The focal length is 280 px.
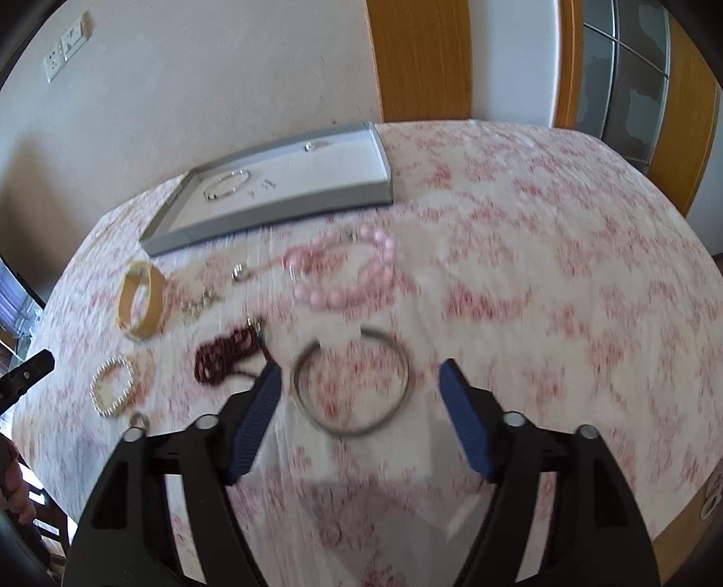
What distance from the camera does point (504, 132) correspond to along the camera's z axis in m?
0.352

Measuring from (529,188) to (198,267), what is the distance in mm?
356

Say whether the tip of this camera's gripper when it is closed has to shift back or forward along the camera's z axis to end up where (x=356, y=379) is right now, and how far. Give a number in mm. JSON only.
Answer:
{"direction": "forward", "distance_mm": 25}

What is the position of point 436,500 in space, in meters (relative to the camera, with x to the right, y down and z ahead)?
(0.037, 0.103, 0.106)

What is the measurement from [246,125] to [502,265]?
47.3 cm

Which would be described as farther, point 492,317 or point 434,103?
point 434,103

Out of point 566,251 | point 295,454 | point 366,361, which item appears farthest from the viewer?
point 566,251

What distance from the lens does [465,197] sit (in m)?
0.247

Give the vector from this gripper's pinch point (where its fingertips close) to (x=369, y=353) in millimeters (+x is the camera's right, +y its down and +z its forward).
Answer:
(4, -1, 34)

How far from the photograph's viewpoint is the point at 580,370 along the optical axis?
0.130 metres

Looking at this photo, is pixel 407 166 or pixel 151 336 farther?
pixel 407 166

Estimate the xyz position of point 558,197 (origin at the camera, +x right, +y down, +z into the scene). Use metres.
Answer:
(0.216, -0.104, 0.235)

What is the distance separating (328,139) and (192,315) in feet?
0.990

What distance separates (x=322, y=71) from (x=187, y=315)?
16.34 inches

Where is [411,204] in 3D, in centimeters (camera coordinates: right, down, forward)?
(4.7, -8.2, 24.7)

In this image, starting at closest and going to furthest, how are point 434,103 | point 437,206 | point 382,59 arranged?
1. point 437,206
2. point 382,59
3. point 434,103

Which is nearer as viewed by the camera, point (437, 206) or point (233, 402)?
point (233, 402)

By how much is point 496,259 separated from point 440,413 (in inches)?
4.84

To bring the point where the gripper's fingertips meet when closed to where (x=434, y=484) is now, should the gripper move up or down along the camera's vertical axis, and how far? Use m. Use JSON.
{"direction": "down", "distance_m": 0.059}

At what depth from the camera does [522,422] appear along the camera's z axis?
2.72 inches

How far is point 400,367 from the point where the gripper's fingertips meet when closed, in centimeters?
3.4

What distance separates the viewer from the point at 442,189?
258 millimetres

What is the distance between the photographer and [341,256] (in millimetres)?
217

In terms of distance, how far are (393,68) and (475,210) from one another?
1.002 ft

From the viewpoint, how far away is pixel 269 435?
0.139m

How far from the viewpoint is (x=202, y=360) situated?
17.0cm

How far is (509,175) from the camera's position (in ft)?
0.874
